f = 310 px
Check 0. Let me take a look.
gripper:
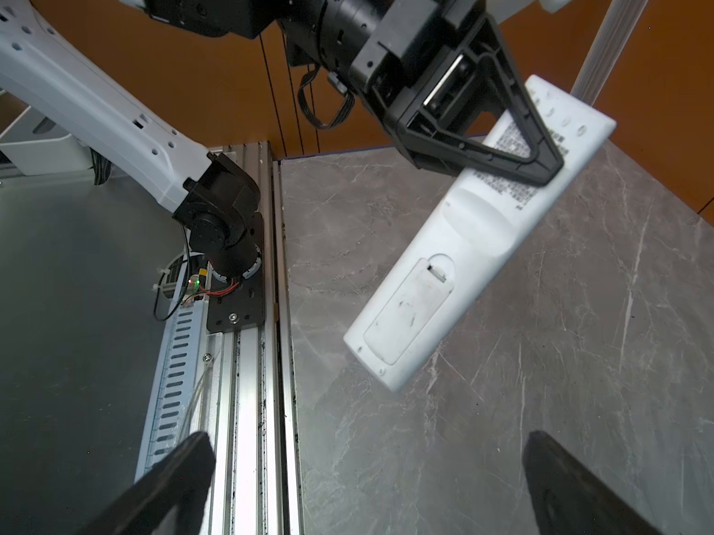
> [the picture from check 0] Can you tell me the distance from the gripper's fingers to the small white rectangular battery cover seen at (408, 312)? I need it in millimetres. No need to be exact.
94 millimeters
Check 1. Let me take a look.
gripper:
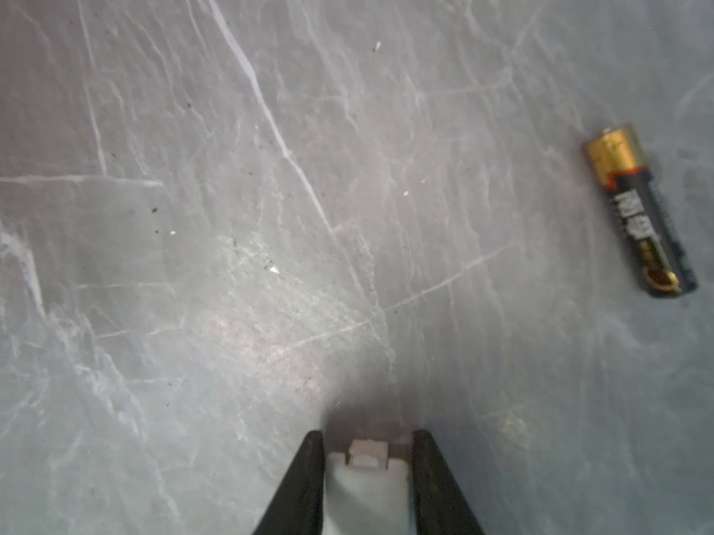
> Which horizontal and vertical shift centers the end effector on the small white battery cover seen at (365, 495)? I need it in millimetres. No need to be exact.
1 millimeter left / 7 millimeters down
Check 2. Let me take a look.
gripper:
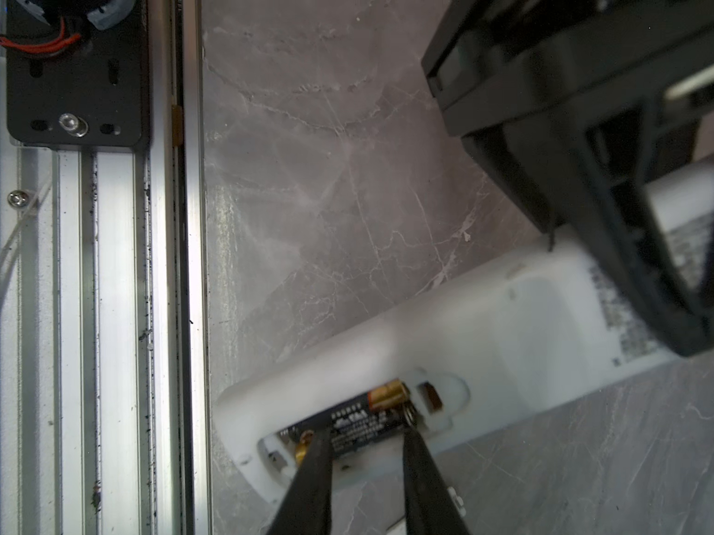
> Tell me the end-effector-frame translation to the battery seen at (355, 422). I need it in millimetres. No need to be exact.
5 millimeters left / 0 millimeters up / 8 millimeters forward
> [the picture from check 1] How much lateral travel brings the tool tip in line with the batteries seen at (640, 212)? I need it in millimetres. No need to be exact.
69 millimeters right
